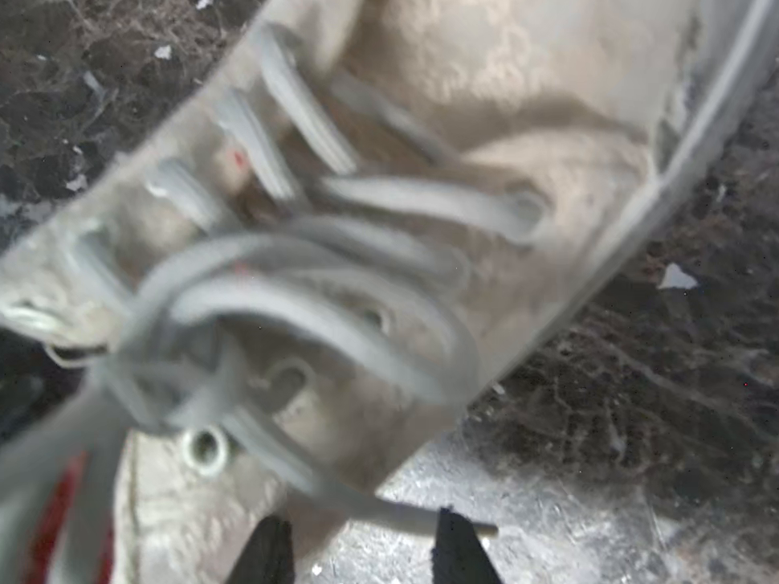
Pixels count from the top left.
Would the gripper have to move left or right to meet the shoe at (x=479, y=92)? Compared with the jaws, the shoe at (x=479, y=92) is off to the right.
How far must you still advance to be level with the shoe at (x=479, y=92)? Along where the gripper points, the separation between its tips and the shoe at (x=479, y=92) is 1.5 inches.
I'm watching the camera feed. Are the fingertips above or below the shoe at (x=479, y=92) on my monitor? In the photo, the fingertips are below the shoe at (x=479, y=92).
